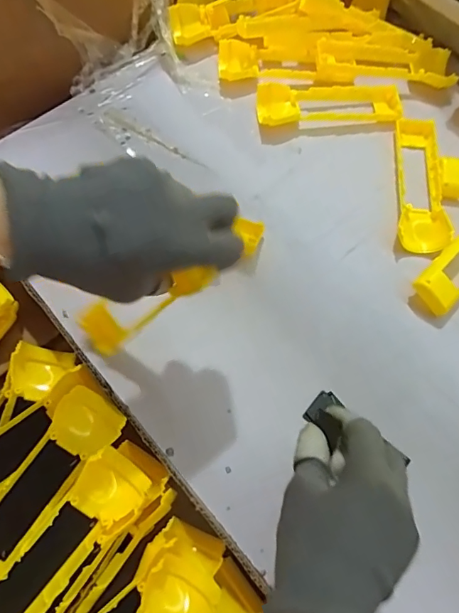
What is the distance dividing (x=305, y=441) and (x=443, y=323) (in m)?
0.207

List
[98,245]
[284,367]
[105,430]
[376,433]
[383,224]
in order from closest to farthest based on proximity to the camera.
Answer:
[98,245] → [376,433] → [105,430] → [284,367] → [383,224]

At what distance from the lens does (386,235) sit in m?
0.472

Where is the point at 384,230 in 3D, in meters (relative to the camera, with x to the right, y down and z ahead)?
(0.163, -0.080, 0.475)

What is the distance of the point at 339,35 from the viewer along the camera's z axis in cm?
53.8

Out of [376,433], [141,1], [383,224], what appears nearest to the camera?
[376,433]

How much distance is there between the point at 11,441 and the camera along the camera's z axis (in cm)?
37.0

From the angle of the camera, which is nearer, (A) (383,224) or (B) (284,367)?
(B) (284,367)

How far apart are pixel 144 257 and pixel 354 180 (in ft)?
1.074

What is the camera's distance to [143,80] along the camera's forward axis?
552 millimetres

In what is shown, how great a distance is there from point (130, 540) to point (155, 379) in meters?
0.129

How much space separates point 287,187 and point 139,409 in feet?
0.921

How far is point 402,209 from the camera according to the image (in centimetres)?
46.0

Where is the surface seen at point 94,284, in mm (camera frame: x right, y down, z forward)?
(-79, -13, 265)

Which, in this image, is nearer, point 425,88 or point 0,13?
point 0,13

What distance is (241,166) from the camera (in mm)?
503

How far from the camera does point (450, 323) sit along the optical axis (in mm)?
436

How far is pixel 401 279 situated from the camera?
1.483ft

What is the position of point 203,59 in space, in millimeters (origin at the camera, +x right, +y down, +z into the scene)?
(-33, -313, 572)

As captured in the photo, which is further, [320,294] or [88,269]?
[320,294]

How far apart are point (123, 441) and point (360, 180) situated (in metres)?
0.367

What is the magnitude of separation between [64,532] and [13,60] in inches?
19.21

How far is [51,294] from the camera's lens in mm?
431
